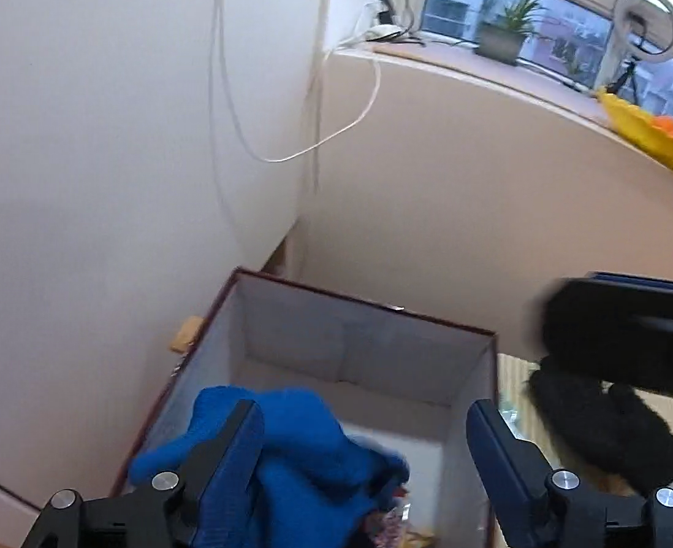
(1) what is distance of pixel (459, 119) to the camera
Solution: 497 mm.
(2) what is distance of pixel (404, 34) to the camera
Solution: 704 mm.
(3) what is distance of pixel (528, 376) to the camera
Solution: 313 mm.
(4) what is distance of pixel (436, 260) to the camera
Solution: 651 mm.
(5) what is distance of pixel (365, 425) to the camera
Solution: 275 mm.
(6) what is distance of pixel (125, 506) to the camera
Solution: 61 mm.
